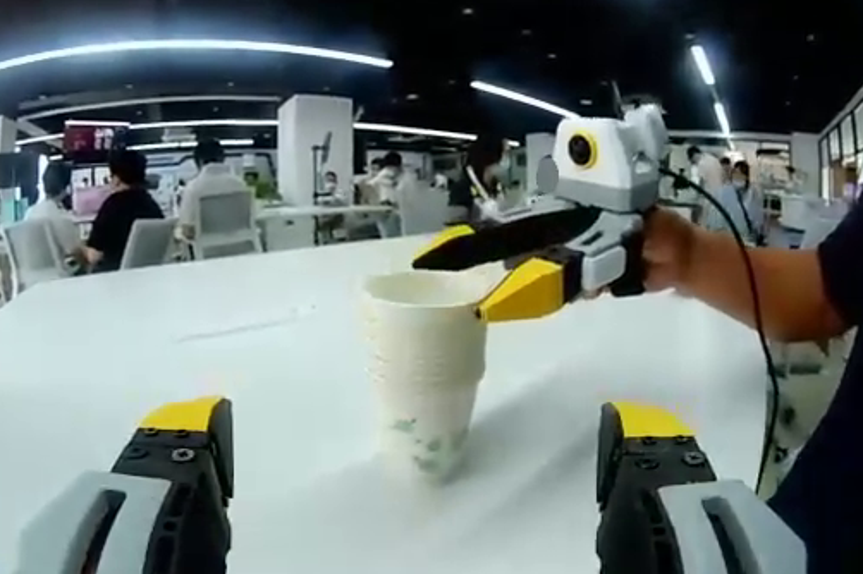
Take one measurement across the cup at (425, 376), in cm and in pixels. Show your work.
Actual size ≈ 6.2 cm
Edges: (370, 376), (482, 376)
Size in pixels = 482 − 370 = 112 px
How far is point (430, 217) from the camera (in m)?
2.106
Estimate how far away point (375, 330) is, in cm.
18.7
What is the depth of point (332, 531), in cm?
15.8
